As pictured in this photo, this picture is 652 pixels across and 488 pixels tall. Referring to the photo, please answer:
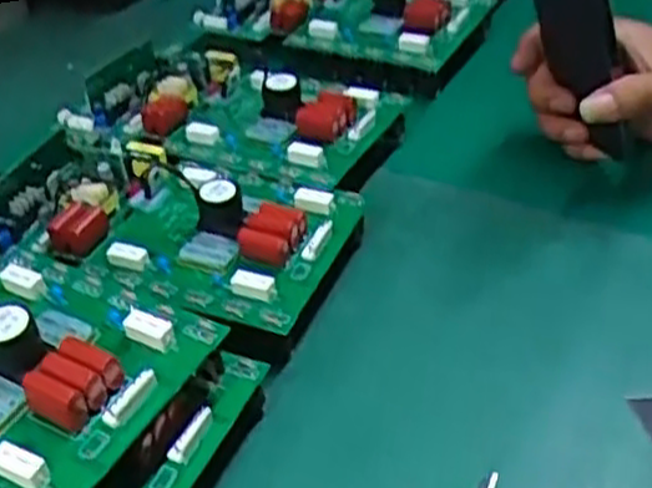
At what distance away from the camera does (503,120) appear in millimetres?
611

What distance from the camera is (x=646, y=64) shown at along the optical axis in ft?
1.842

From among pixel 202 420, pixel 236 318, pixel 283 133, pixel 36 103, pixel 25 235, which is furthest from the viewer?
pixel 36 103

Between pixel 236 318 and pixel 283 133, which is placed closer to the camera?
pixel 236 318

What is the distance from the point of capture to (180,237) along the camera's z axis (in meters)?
0.517

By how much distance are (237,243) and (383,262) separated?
0.312 feet

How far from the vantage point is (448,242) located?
0.552 metres

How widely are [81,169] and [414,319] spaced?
0.223 metres

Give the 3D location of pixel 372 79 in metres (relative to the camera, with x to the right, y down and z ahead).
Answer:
(0.036, -0.127, 0.696)

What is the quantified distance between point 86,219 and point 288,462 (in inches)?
7.08

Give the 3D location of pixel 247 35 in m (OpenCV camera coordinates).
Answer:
(-0.063, -0.168, 0.721)

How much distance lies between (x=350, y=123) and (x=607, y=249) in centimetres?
17.9

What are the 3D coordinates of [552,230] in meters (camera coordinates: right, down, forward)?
(0.138, -0.008, 0.551)

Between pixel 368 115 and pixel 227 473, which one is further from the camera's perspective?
pixel 368 115

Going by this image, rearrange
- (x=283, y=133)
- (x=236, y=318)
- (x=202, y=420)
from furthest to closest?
(x=283, y=133) → (x=236, y=318) → (x=202, y=420)

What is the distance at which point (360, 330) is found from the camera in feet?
1.640

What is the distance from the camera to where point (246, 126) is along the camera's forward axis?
23.72 inches

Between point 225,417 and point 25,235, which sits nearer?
point 225,417

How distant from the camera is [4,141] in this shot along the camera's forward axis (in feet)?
2.128

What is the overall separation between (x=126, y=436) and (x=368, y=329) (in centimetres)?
17.4

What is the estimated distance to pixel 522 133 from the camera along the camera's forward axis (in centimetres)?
61.9

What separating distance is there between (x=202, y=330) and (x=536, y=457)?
0.170m

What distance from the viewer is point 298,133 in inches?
22.88
